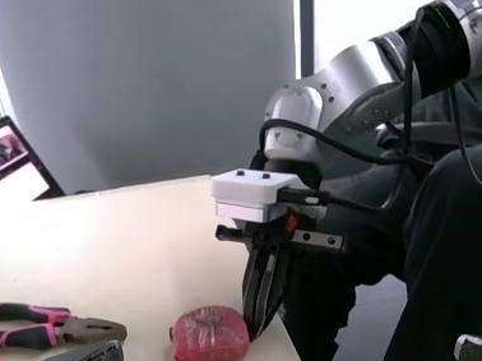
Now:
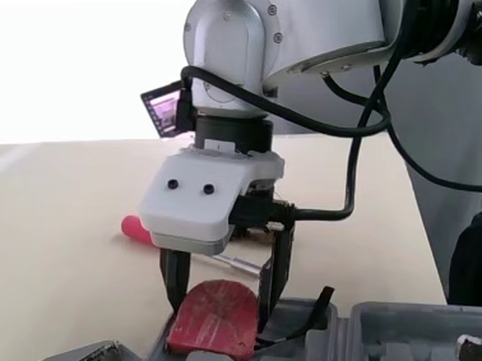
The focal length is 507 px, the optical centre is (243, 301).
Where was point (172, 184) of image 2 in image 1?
moved
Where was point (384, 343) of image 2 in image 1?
out of view
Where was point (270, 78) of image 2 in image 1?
moved
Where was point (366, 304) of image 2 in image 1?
out of view
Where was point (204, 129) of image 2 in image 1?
moved
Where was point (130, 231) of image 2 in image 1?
out of view
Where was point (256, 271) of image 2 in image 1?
out of view
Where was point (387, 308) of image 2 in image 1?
out of view
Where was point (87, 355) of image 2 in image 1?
on the gripper
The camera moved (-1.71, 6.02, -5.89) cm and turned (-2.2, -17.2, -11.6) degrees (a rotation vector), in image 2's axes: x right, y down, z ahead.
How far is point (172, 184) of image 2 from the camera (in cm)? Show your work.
Same point in image 1: it moved, so can't triangulate
Estimated depth ≈ 27.5 cm
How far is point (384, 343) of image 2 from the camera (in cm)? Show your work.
Same point in image 1: out of view, so can't triangulate
Estimated depth ≈ 32.1 cm
